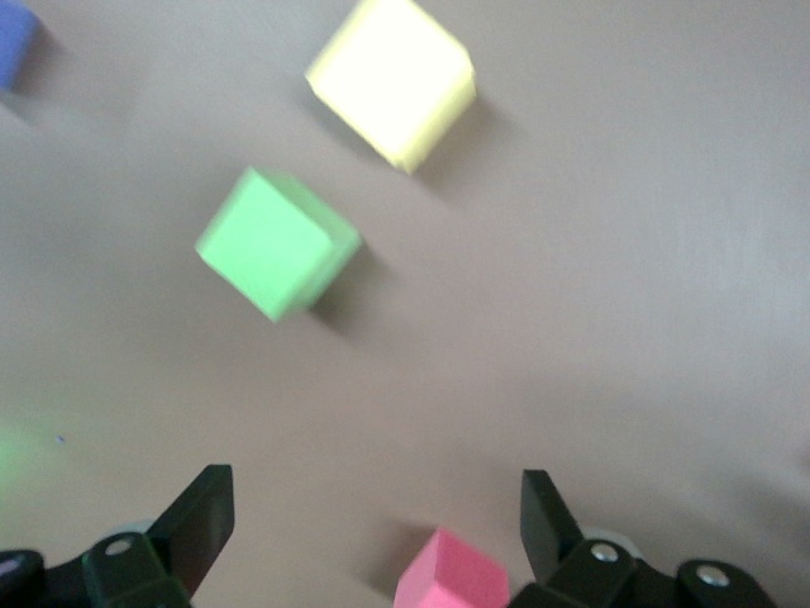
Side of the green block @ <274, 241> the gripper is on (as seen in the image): right
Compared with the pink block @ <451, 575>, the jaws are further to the left in the image.
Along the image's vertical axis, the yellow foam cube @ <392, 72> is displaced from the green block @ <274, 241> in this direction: up.
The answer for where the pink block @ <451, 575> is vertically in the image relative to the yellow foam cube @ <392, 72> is down.
